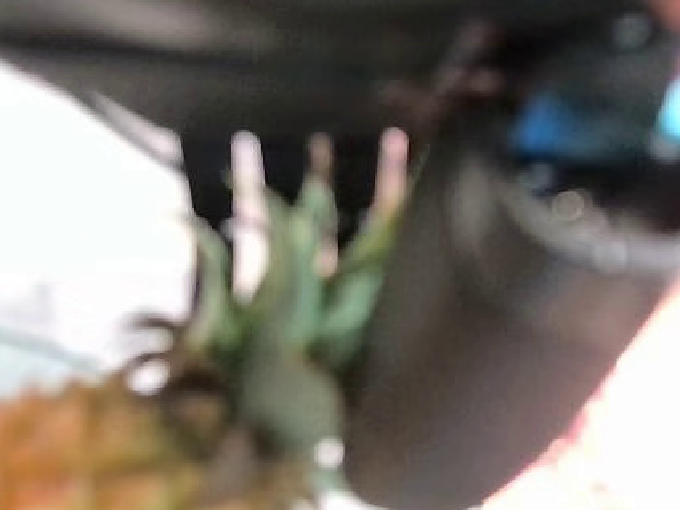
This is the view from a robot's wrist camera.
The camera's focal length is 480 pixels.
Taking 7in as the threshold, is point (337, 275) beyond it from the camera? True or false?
false
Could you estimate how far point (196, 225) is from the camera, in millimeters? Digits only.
113
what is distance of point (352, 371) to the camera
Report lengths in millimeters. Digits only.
87
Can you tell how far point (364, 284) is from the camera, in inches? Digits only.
4.2
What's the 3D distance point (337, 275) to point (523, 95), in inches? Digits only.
2.5
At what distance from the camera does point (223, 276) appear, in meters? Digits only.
0.113
